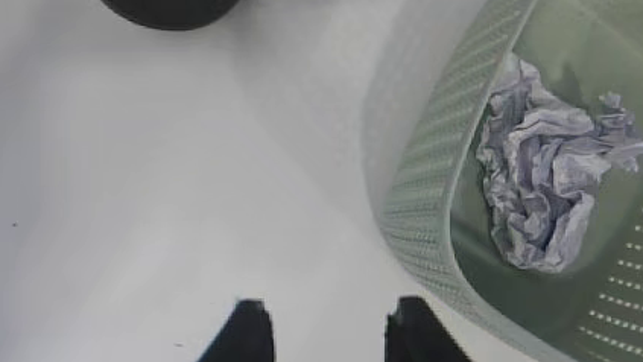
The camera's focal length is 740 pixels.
Approach-axis distance from fingertips to the basket at [627, 3], please. Use a full sentence. Answer: Measured along the approach axis, the fingertips are short of the basket at [627, 3] by 295 millimeters.
Please say whether the basket at [627, 3] lies to the right of the robot's hand. Answer: yes
